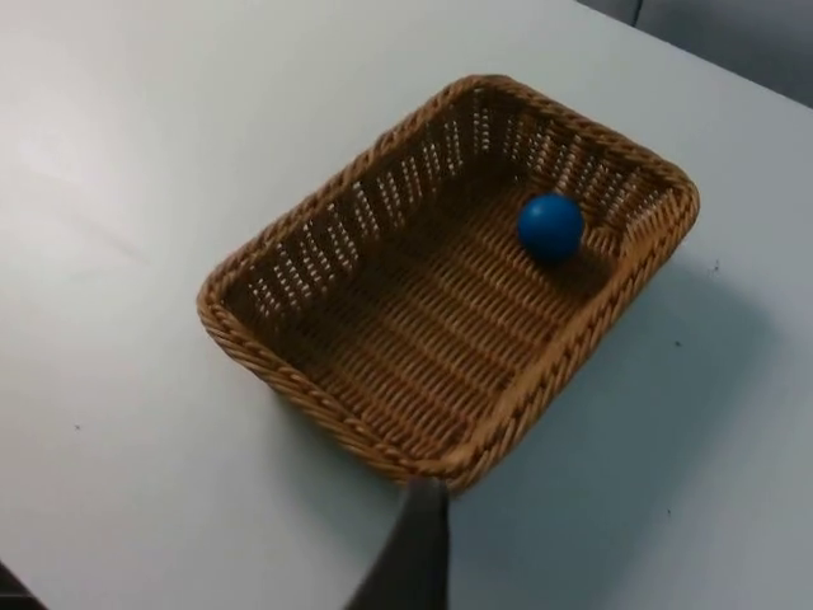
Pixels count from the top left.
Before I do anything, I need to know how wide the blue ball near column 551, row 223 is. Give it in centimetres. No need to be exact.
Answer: about 4 centimetres
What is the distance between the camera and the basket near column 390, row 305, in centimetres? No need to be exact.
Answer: about 52 centimetres
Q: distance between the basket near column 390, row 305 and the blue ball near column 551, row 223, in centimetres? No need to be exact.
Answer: about 12 centimetres
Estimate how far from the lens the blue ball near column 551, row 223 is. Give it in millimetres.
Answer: about 517 millimetres
